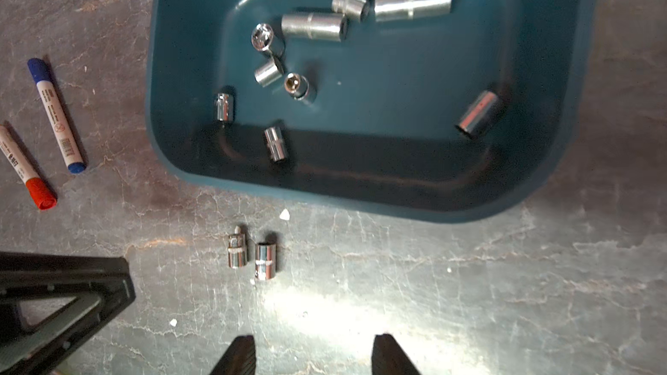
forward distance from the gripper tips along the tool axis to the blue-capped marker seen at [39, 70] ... 29.6 centimeters
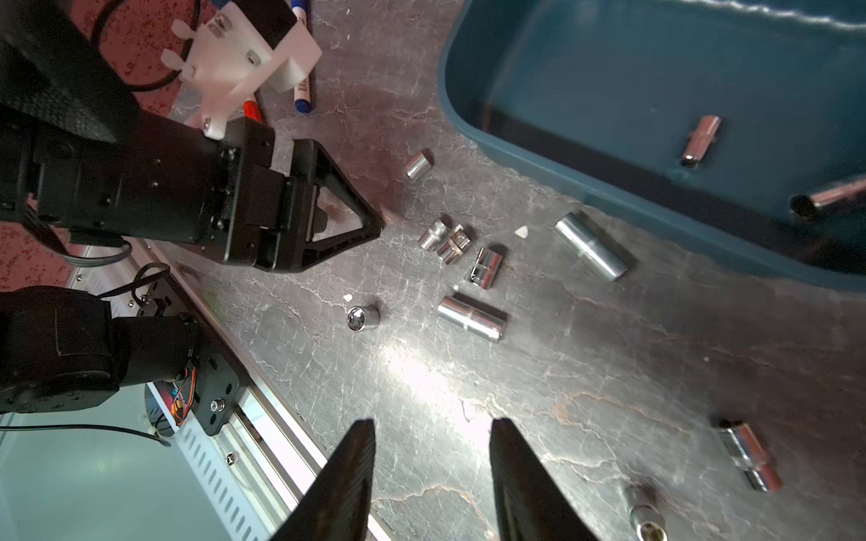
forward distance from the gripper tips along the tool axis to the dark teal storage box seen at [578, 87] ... 18.6 centimeters
